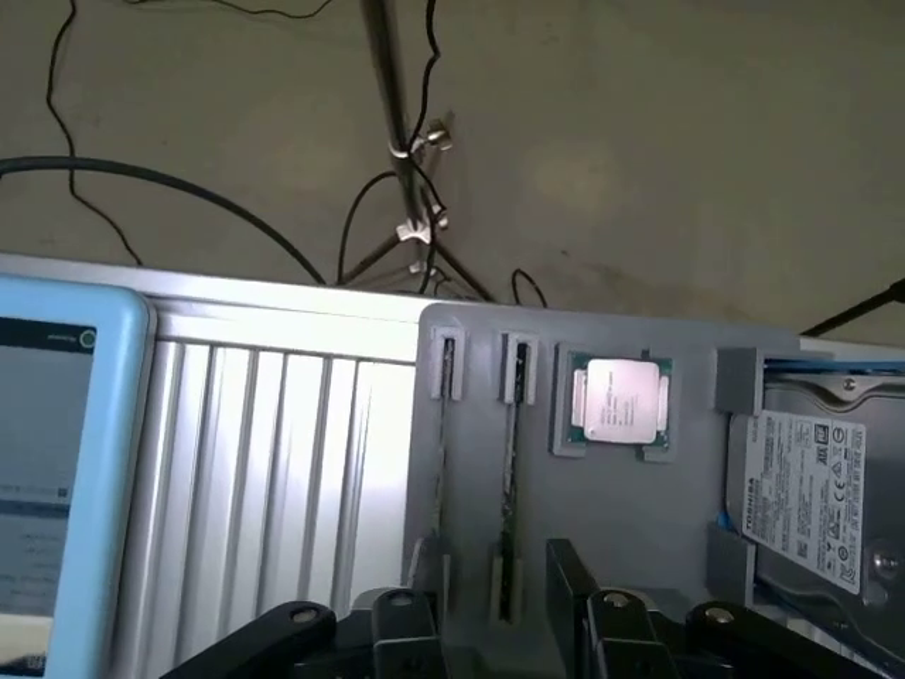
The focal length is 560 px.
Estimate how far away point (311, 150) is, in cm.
115.8
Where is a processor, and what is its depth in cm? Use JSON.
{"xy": [618, 401], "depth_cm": 28.2}
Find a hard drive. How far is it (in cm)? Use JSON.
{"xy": [813, 488], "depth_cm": 22.4}
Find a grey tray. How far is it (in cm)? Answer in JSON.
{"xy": [679, 355], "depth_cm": 29.6}
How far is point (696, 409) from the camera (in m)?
0.29
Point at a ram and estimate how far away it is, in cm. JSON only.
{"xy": [512, 468], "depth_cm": 28.9}
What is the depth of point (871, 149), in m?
1.20
